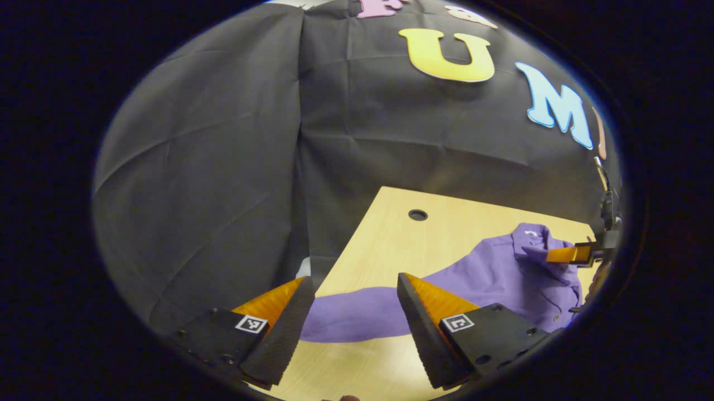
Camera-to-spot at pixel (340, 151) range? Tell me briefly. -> Looks like 0.739 m.
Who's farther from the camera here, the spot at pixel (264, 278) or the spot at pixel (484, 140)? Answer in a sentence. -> The spot at pixel (264, 278) sits farther back.
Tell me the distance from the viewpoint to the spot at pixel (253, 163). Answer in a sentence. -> I'd estimate 0.554 m.
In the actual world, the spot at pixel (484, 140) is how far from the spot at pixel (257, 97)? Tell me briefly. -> Approximately 0.841 m.
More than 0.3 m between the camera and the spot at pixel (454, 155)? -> yes
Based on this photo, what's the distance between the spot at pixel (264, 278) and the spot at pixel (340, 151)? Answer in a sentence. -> That's roughly 0.710 m.
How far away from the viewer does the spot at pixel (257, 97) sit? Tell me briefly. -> 0.481 m, roughly.
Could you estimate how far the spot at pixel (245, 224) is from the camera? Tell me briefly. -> 0.547 m from the camera.
